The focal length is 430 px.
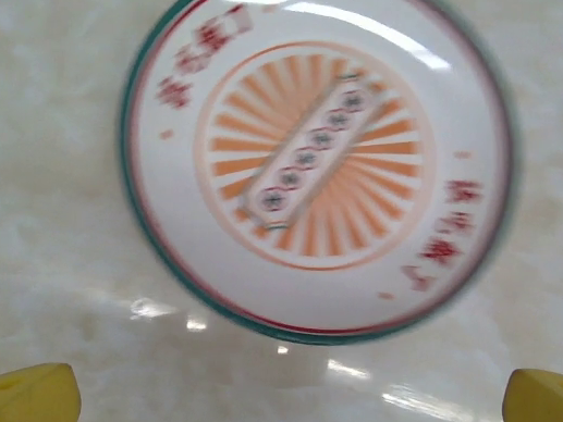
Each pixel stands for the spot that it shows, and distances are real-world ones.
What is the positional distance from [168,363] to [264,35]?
181mm

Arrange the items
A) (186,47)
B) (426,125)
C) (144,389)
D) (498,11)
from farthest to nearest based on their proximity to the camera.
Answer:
(498,11), (426,125), (186,47), (144,389)

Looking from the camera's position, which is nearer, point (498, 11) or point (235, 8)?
point (235, 8)

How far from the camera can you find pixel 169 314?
21.0 centimetres

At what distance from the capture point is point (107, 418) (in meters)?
0.198

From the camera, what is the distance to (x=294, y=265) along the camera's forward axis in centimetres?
22.0

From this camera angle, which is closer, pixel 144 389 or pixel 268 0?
pixel 144 389

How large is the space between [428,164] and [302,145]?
71mm

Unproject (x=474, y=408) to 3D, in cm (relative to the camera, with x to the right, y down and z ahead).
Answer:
(10.1, 10.4, 21.7)

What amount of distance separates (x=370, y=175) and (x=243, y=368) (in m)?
0.120

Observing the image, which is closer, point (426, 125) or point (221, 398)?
point (221, 398)

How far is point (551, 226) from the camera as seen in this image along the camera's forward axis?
242 millimetres

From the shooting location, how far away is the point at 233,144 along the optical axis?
0.748 ft

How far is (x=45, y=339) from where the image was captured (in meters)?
0.201

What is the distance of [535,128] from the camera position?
25.2cm

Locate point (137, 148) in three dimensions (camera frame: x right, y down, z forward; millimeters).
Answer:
(-70, -30, 212)

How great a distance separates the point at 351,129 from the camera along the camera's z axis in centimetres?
23.8

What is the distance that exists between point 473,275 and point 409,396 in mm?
70

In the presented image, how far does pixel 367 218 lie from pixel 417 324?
61 mm

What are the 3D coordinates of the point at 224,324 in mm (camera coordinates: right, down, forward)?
(-28, 57, 212)

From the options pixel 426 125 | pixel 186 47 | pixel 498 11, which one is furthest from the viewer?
pixel 498 11

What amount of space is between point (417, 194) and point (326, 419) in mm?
128

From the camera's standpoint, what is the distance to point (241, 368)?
209mm
